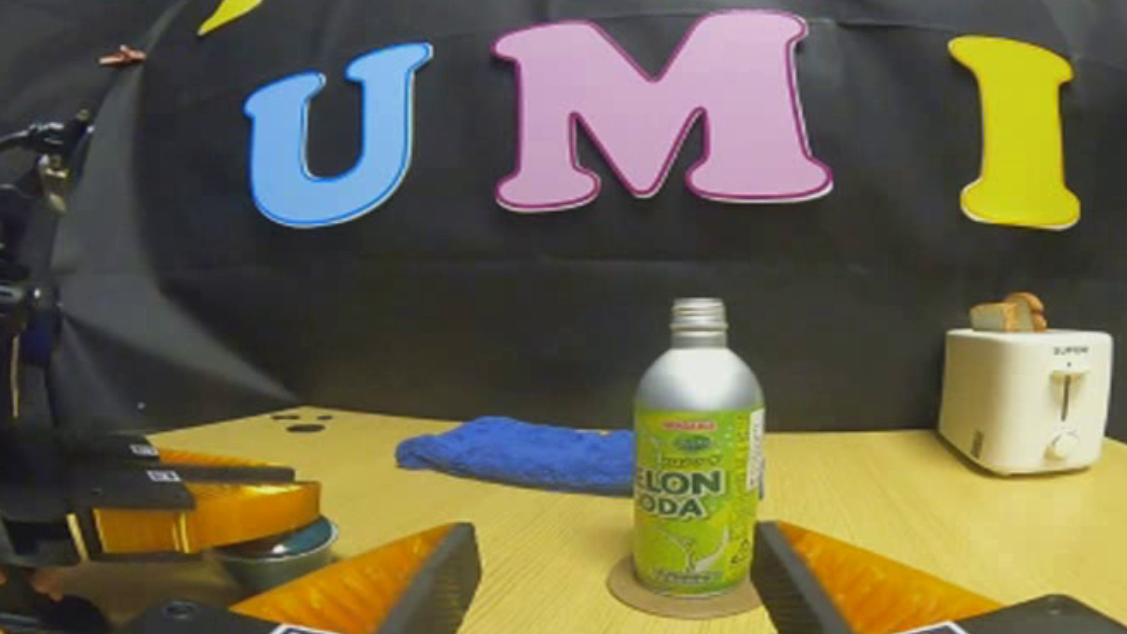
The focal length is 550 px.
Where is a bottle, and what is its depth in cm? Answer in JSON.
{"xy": [701, 402], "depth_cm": 23.9}
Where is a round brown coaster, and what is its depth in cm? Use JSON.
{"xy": [686, 609], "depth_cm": 24.5}
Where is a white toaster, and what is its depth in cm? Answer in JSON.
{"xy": [1021, 377], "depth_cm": 37.0}
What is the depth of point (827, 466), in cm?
49.3
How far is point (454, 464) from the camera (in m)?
0.48
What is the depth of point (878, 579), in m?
0.11
